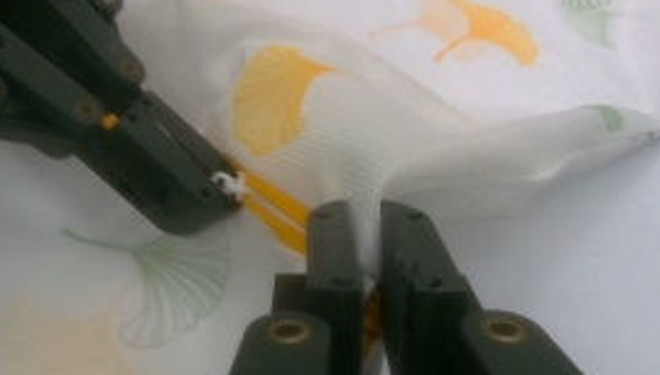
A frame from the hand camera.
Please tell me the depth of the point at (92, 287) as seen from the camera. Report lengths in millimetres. 163
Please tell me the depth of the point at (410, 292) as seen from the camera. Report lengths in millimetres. 77
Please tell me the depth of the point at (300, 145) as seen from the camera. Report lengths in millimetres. 138
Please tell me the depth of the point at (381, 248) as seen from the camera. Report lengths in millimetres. 98
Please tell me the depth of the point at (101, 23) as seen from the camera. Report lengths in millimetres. 154
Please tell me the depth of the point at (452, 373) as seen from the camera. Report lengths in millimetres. 73
